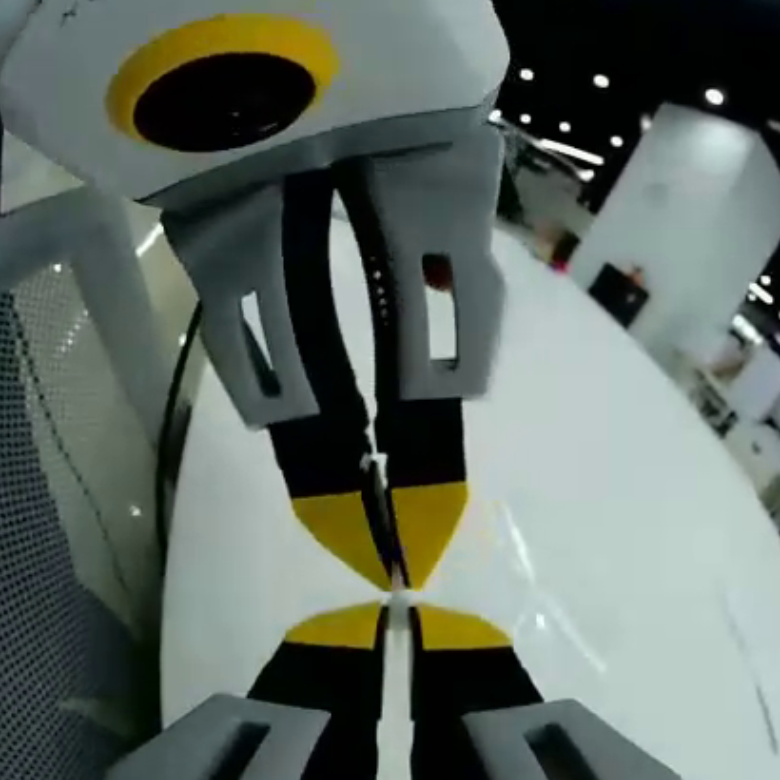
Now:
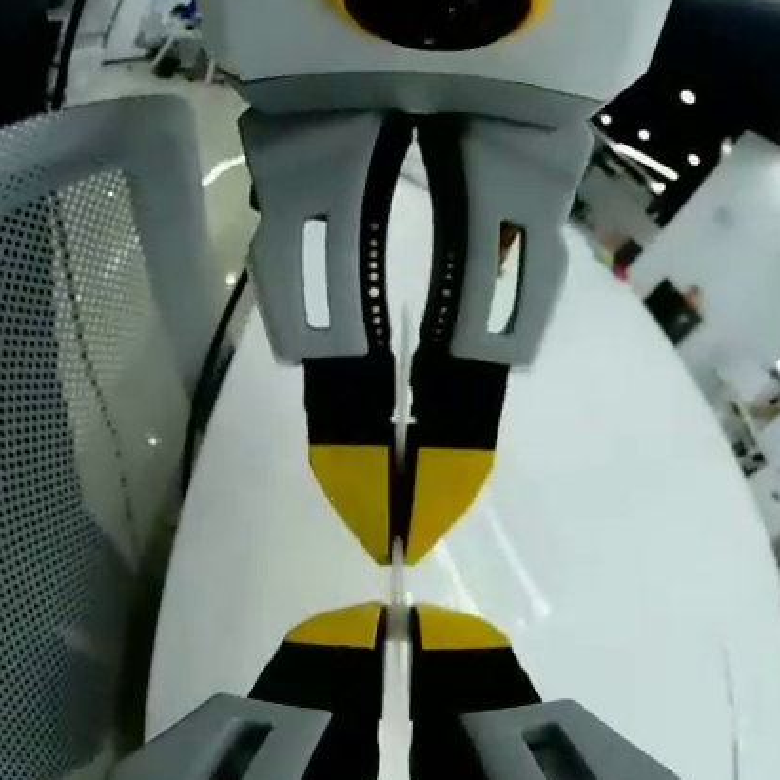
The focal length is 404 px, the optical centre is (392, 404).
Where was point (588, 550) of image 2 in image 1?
[562, 538]
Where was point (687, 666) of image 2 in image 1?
[691, 628]
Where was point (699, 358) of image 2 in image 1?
[652, 333]
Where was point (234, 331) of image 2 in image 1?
[188, 389]
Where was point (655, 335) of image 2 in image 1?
[605, 322]
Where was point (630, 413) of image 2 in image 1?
[586, 401]
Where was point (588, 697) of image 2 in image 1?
[590, 675]
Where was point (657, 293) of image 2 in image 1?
[600, 280]
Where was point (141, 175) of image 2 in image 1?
[83, 263]
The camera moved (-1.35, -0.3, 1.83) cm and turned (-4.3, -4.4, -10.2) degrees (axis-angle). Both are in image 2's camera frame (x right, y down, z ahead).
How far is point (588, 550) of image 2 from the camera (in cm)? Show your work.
Match in image 1: (562, 538)
Lens distortion: too large to triangulate
Estimated depth: about 29.2 cm
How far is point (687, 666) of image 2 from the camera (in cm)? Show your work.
Match in image 1: (691, 628)
Lens distortion: too large to triangulate
Estimated depth: about 25.8 cm
